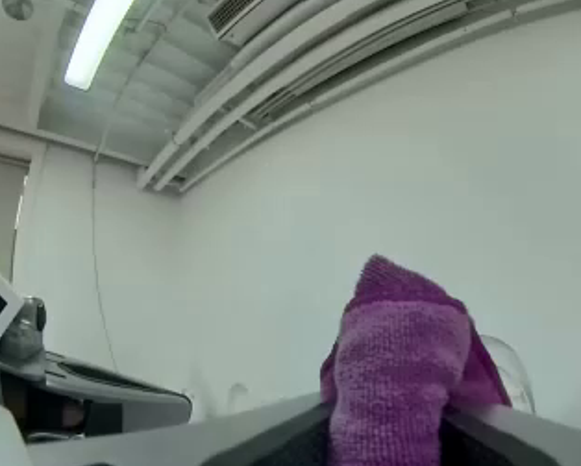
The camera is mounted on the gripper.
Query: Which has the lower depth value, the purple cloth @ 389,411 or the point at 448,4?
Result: purple cloth @ 389,411
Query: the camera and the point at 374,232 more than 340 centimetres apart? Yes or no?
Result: No.
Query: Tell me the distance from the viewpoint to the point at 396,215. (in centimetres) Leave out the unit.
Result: 140.6
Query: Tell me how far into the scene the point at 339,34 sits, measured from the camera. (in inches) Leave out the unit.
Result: 55.6
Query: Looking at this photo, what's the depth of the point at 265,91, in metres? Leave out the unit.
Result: 1.856
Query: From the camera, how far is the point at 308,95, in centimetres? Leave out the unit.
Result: 191.9
